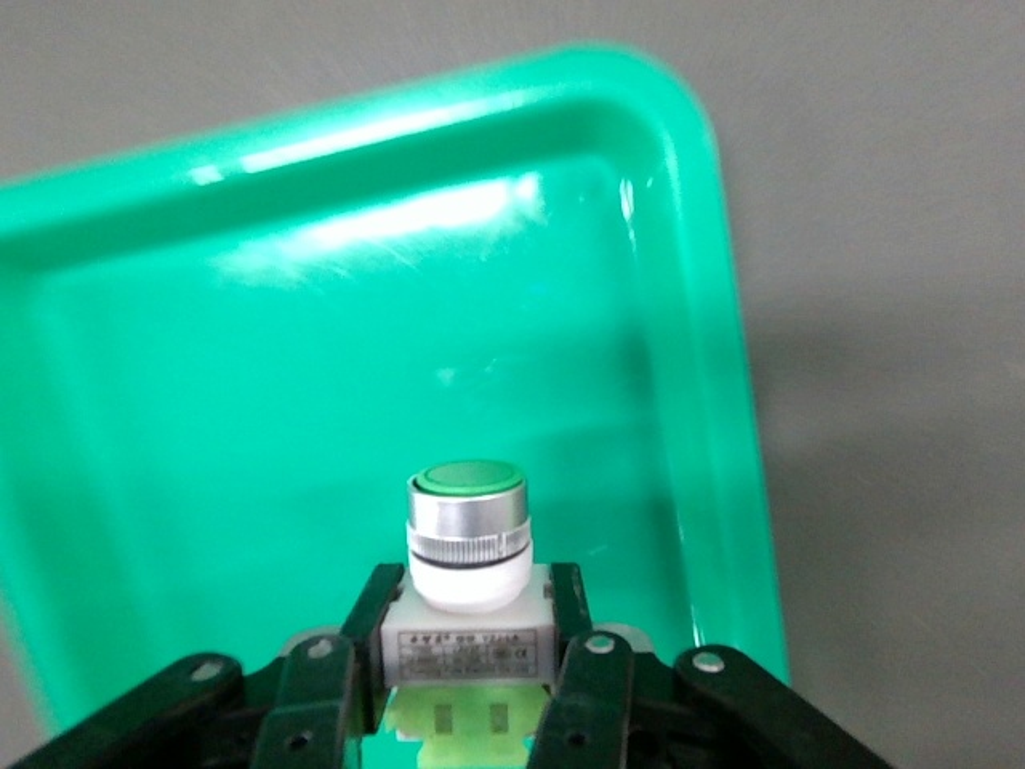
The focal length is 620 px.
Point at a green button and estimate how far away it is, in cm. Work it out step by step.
Position in the image: (478, 476)
Opposite edges: (415, 478), (522, 478)
Size in the image = 522 - 415 = 107 px
Actual size ≈ 2.4 cm
Distance = focal length * actual size / size in the image = 620 * 2.4 / 107 = 13.9 cm
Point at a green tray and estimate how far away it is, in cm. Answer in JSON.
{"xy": [279, 316], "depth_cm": 21.6}
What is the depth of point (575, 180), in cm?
20.0
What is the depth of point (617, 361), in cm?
21.0
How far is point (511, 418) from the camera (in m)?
0.22
